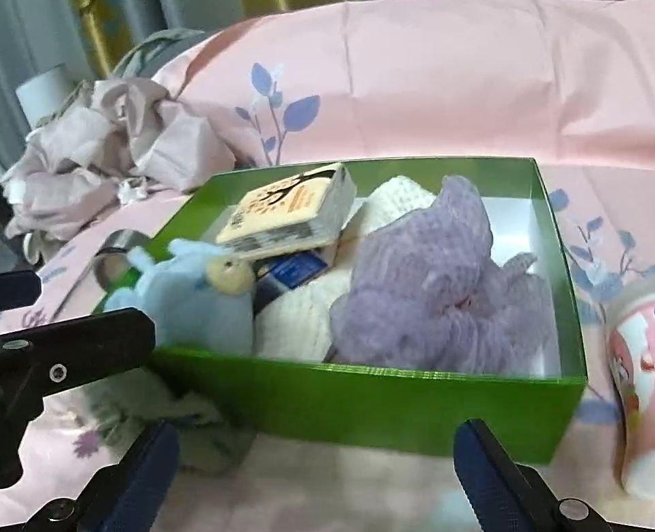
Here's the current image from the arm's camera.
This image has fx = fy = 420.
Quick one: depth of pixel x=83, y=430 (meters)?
0.245m.
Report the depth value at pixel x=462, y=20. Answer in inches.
Its depth is about 17.1in.
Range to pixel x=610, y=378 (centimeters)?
Maybe 20.1cm.
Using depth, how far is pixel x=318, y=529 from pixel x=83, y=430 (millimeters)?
My estimate is 185mm.
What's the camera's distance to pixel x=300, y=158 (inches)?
Roughly 22.1in from the viewpoint.
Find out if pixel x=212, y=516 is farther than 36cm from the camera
No
